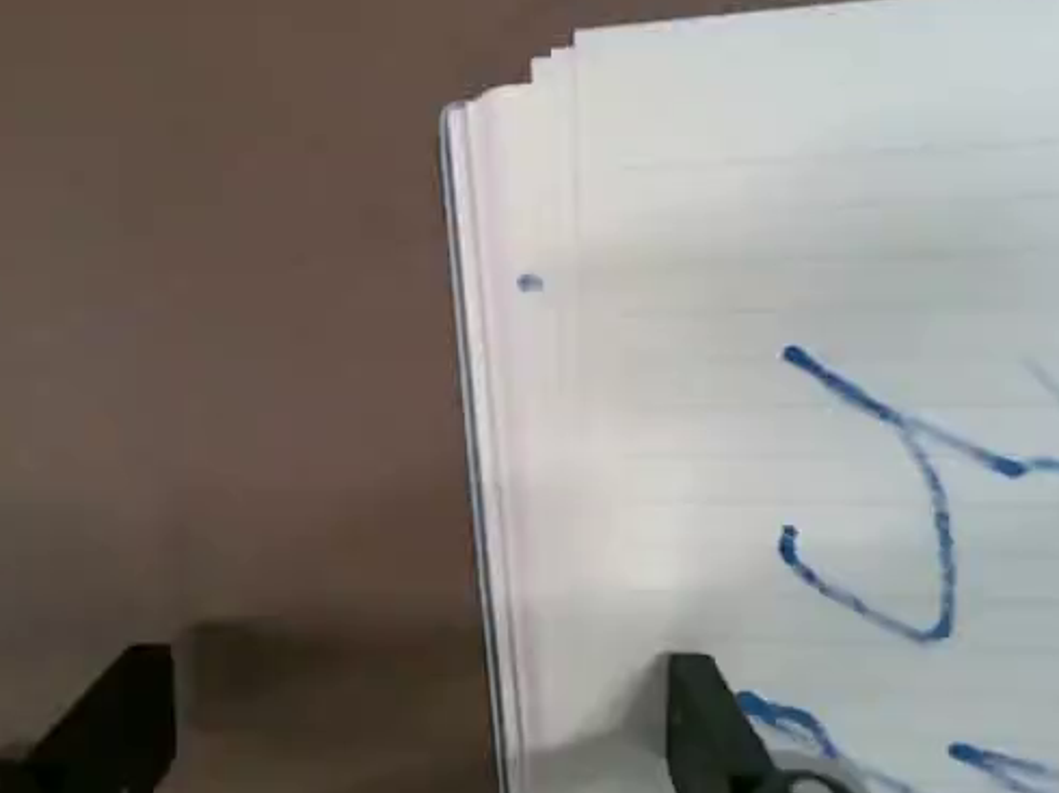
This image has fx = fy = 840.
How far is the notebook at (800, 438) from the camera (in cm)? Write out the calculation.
Physical size ~ 12.3 cm
Opposite edges: (799, 8), (802, 752)
Size in the image = sqrt((802 - 799)**2 + (752 - 8)**2) = 744 px
Distance from the camera = focal length * physical size / size in the image = 840 * 12.3 / 744 = 13.9 cm
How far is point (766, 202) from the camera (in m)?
0.137
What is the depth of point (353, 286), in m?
0.150
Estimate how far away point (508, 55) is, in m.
0.146
